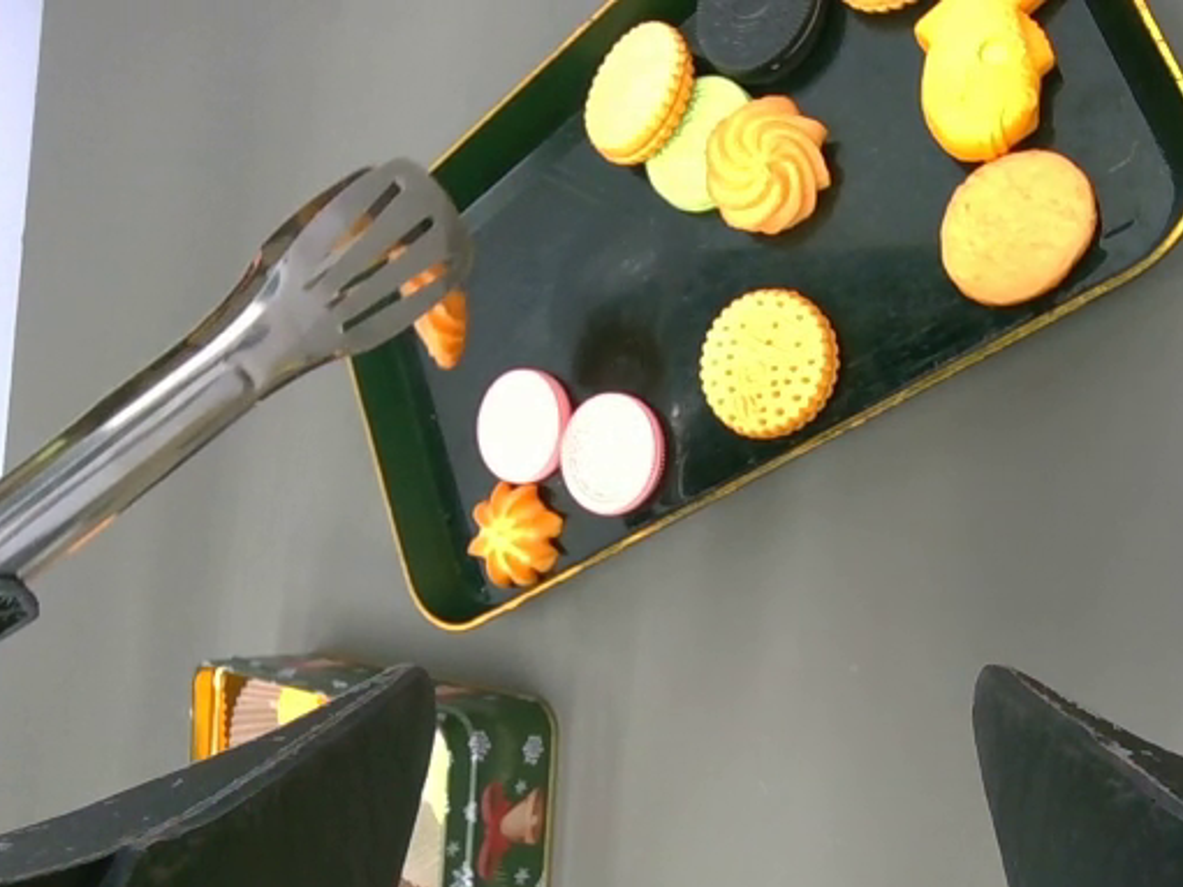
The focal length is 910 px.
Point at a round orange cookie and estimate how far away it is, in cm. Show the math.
Position in the image: (1019, 221)
Edge pixels: (968, 177), (1066, 276)
Size in pixels = sqrt((1066 - 968)^2 + (276 - 177)^2) = 139 px
True size: about 4.1 cm
Depth = focal length * true size / size in pixels = 910 * 4.1 / 139 = 26.8 cm
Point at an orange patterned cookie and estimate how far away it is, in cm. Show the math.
Position in the image: (767, 167)
Edge pixels: (768, 96), (768, 232)
Size in pixels = 232 - 96 = 136 px
True size: about 4.2 cm
Depth = focal length * true size / size in pixels = 910 * 4.2 / 136 = 28.1 cm
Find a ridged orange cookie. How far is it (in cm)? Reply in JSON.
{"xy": [644, 79], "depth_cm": 31.4}
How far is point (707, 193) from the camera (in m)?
0.311
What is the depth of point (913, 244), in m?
0.282
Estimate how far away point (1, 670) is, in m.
0.632
